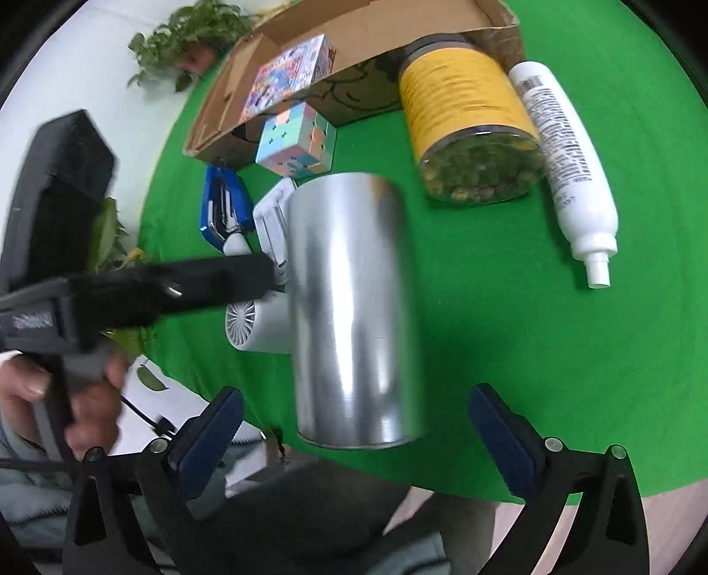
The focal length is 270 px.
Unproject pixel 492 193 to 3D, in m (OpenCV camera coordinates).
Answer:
(0.102, -0.084, 0.169)

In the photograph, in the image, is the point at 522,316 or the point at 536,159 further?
the point at 522,316

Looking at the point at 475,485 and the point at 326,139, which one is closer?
the point at 475,485

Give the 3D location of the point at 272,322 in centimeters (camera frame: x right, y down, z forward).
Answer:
(-6.4, 1.2, 21.0)

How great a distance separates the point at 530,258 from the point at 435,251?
7.7 centimetres

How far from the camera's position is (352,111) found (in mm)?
241

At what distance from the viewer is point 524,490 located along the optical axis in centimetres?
5.5

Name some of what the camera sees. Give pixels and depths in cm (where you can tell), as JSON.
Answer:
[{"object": "white fan", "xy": [252, 322], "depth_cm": 20.1}, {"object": "white bottle", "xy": [571, 159]}, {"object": "yellow-labelled jar", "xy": [469, 115], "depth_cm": 11.0}, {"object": "silver cylinder", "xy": [354, 310]}]

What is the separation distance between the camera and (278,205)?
0.265 m

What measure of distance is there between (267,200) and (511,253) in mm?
245

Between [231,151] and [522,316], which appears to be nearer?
[522,316]

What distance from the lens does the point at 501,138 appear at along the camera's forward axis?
0.357ft

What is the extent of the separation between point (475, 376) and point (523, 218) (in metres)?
0.128

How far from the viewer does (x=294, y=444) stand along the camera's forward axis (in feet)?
0.885

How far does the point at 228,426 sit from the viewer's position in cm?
8.6

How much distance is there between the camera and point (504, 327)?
178 mm

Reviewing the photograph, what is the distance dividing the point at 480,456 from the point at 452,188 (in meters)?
0.207

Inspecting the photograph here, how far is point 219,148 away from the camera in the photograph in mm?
292
